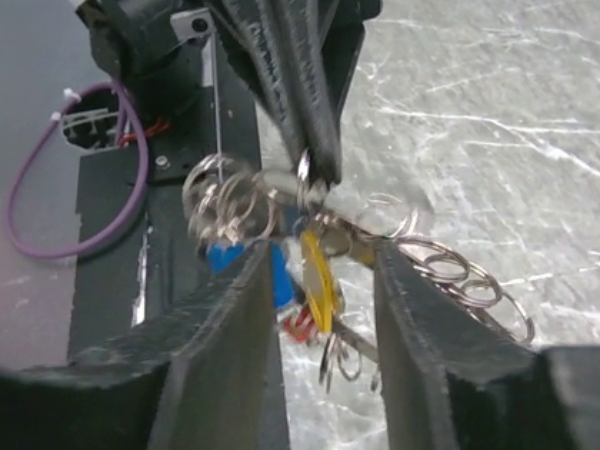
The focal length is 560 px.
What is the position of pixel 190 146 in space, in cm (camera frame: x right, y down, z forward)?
(-10.0, -7.3, 52.3)

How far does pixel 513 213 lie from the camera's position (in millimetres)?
455

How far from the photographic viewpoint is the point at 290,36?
0.15 meters

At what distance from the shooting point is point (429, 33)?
58.2cm

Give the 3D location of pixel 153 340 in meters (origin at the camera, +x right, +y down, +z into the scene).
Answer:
(-0.021, 0.017, 0.085)

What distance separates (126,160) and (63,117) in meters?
0.09

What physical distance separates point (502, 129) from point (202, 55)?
0.32 metres

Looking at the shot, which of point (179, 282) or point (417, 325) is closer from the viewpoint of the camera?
point (417, 325)

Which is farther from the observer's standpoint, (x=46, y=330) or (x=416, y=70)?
(x=416, y=70)

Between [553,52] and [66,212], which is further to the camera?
[553,52]

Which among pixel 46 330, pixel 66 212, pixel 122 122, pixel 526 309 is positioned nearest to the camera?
pixel 526 309

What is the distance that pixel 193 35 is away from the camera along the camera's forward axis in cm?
21.3

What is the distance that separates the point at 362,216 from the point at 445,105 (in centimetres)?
14.9

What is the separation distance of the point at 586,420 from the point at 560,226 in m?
0.46

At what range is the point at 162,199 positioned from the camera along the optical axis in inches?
19.66

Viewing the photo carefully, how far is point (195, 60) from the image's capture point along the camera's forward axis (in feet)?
1.84

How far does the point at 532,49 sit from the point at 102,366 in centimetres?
58.4

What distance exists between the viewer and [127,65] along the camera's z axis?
1.513ft

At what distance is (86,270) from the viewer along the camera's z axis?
47.0 cm

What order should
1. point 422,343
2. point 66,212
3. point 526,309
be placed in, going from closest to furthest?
1. point 422,343
2. point 526,309
3. point 66,212

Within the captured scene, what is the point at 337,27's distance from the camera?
0.637 ft

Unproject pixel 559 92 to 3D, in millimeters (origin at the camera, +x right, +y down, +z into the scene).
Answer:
(251, -128, 518)

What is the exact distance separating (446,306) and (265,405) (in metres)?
0.33
